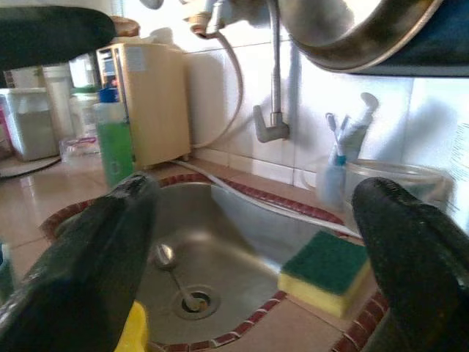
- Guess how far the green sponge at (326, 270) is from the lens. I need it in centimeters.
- About 29.4 cm
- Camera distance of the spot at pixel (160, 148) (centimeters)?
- About 68.7 cm
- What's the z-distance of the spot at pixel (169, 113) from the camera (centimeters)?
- About 69.1 cm
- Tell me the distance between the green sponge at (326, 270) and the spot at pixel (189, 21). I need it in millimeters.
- About 358 mm
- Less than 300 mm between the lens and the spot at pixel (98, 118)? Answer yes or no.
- No
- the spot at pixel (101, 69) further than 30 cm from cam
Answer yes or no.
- Yes
